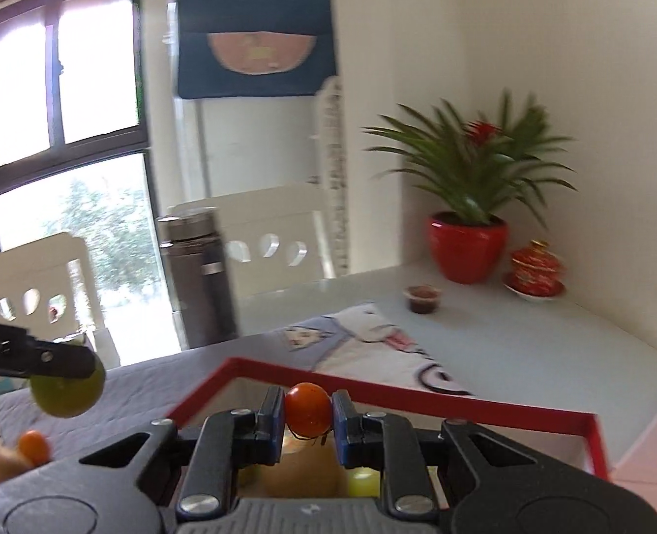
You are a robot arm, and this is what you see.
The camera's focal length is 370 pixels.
Compared with the small orange cherry tomato near (307, 406), the red-rimmed cardboard box near (406, 396) is farther from the lens by 0.131 m.
The point at (392, 273) sits 0.702 m from the camera.
distance from the point at (455, 311) to the small orange fruit near (35, 445) is roughly 0.569 m
Comparing the point at (305, 236) with the small orange fruit near (35, 445), the object at greater depth is the point at (305, 236).
As far as I can tell, the point at (305, 515) is 0.049 m from the camera.
